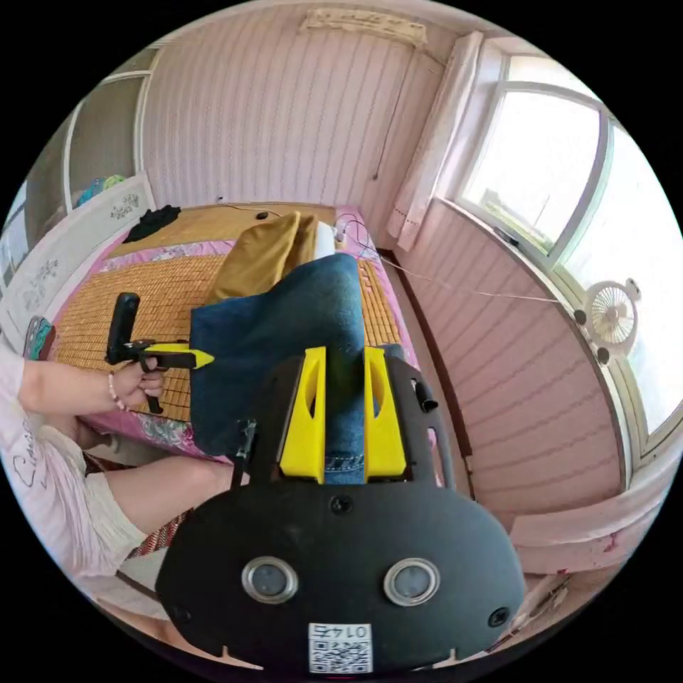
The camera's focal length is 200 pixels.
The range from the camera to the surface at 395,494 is 4.6 centimetres.
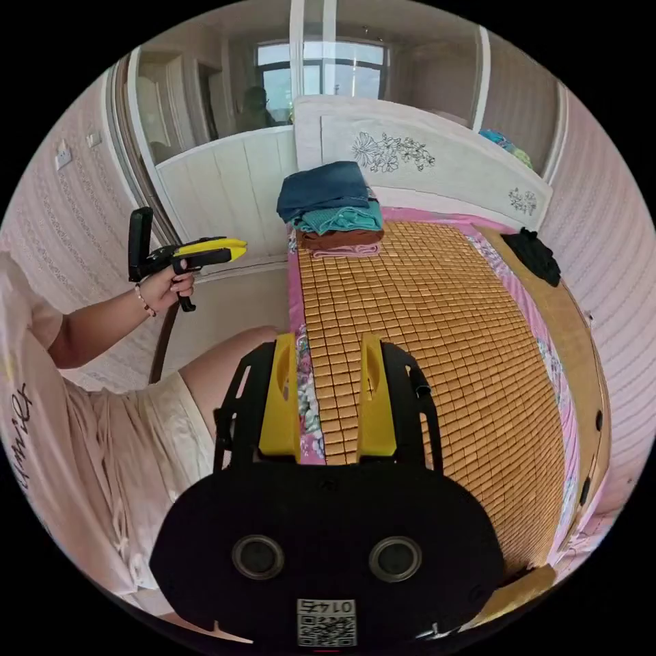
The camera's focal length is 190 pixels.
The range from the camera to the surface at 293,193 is 51.1 centimetres.
